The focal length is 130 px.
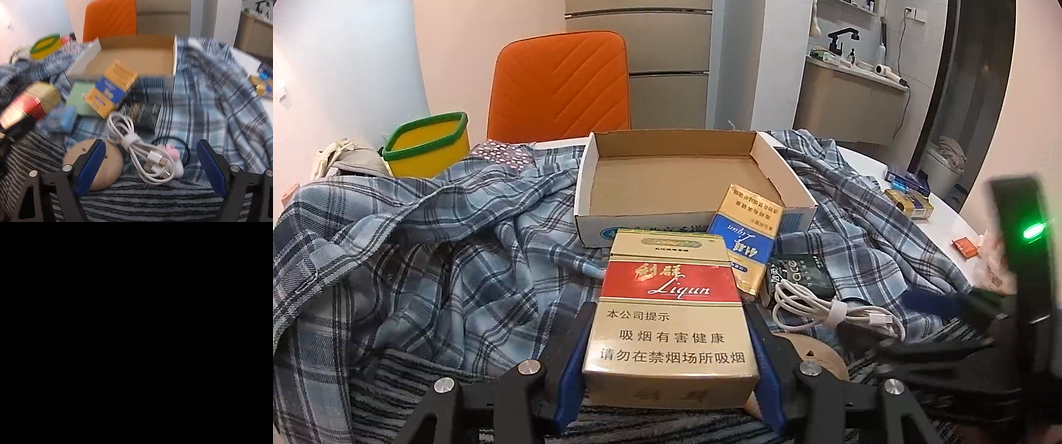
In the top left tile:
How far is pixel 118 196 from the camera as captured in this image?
0.114m

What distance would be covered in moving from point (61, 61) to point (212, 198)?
18.61 inches

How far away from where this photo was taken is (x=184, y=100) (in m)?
0.203

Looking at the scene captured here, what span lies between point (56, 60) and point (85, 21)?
17.99 inches

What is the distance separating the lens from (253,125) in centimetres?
14.1

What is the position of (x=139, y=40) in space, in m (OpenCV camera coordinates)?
(0.003, -0.201, 0.346)

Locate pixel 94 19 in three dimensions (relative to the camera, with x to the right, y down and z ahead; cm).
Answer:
(-25.5, -50.7, 60.5)

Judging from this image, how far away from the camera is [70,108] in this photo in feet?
0.665

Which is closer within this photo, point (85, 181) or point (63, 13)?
point (85, 181)

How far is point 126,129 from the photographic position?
6.66 inches

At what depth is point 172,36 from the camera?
0.313 meters

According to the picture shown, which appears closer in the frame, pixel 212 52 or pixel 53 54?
pixel 212 52

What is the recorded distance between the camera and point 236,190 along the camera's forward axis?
4.5cm

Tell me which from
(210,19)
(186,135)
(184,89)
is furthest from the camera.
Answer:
(210,19)

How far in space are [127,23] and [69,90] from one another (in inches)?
18.59

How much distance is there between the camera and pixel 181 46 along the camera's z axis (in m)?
0.333

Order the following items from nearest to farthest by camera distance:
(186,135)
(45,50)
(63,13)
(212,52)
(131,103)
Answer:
(186,135) → (131,103) → (212,52) → (45,50) → (63,13)

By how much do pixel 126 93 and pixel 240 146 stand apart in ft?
0.622

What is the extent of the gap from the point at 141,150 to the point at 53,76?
1.061 feet

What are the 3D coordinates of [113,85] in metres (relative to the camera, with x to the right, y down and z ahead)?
(-0.036, -0.040, 0.208)

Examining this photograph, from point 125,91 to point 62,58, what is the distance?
32.3 centimetres

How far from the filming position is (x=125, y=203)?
0.105 meters

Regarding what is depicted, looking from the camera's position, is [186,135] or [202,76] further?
[202,76]
